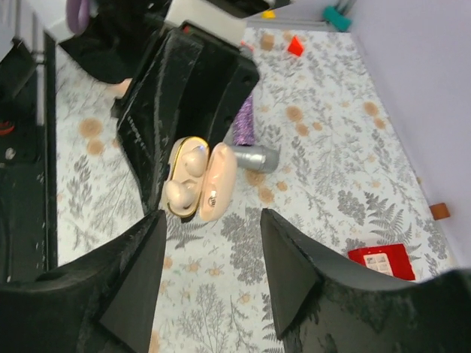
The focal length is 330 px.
the charging case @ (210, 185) along-axis distance ahead of gripper ... 2 inches.
